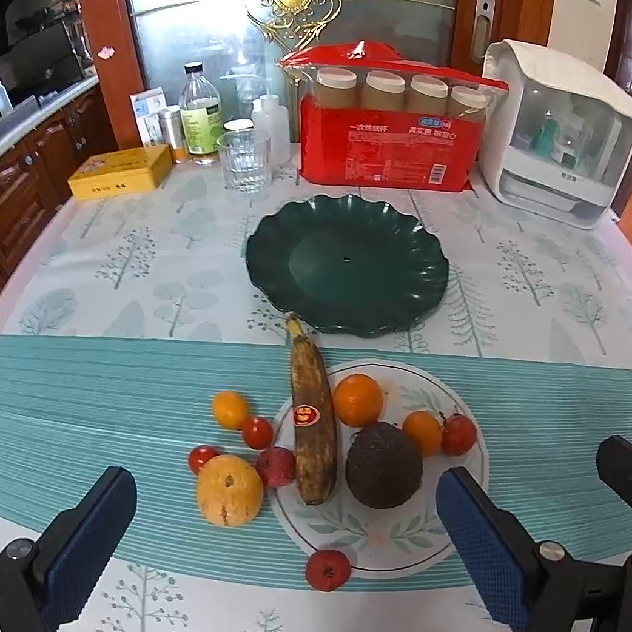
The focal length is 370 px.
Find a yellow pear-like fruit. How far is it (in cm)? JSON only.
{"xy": [229, 490], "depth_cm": 25.7}
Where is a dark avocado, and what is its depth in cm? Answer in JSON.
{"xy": [384, 467], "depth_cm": 25.7}
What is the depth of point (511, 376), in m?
0.350
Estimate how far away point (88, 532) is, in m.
0.079
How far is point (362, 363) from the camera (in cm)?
36.8
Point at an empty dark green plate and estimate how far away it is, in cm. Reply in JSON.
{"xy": [349, 262], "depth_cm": 43.7}
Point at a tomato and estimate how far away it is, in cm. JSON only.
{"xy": [460, 435], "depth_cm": 29.5}
